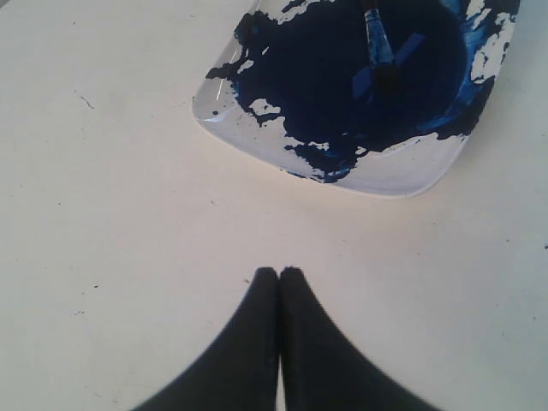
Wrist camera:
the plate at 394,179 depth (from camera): 31.7cm.
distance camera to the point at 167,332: 32.2cm.
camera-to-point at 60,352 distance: 33.7cm.
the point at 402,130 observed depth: 34.0cm.
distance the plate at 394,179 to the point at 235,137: 13.9cm.
